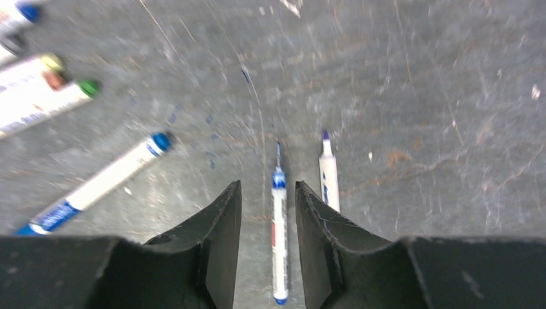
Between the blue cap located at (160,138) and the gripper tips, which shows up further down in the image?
The gripper tips.
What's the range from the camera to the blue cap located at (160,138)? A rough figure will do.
8 inches.
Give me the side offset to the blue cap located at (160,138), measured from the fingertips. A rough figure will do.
3 inches to the left.
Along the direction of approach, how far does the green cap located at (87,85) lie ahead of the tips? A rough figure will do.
3 inches.
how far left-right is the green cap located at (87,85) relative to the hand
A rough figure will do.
5 inches to the left.
